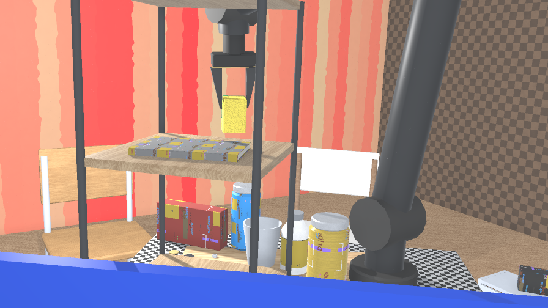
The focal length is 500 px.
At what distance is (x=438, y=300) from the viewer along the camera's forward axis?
443 mm

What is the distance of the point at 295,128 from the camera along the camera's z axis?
3.092ft

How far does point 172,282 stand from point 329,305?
0.147m

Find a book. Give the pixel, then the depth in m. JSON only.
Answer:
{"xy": [191, 148], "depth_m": 0.791}

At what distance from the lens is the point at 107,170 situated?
2410 mm

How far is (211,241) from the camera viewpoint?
3.695 ft

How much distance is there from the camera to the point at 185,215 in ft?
3.743

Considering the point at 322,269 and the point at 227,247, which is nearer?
the point at 322,269

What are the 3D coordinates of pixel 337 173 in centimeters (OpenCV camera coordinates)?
(32.1, 10.1, 253.5)

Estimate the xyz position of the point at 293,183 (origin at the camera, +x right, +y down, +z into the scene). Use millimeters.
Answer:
(38, 56, 963)

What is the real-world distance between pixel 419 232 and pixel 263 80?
0.495 m

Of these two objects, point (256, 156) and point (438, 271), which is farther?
point (438, 271)

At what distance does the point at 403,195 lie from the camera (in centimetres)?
92.0

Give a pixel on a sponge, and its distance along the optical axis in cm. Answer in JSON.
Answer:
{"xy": [233, 114], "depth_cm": 133.5}

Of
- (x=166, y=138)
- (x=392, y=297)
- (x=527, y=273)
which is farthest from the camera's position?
(x=527, y=273)

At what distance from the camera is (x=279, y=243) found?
46.63 inches

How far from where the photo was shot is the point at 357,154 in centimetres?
249.4

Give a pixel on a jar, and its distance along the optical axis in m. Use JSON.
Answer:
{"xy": [328, 246], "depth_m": 0.890}

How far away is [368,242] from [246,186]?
30.4cm

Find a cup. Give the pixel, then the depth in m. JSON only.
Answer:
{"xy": [265, 239], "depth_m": 1.020}

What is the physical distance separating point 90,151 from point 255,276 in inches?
81.36
